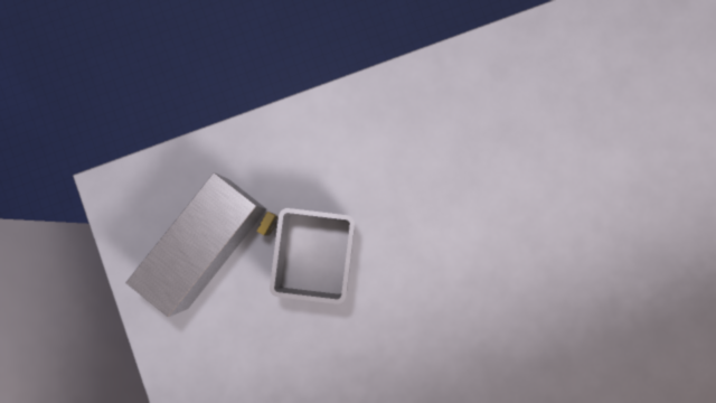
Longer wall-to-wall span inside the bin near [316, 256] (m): 0.108 m
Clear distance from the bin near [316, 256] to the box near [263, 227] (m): 0.009 m
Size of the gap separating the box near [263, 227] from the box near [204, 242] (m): 0.011 m
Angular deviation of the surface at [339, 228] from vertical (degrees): 90°
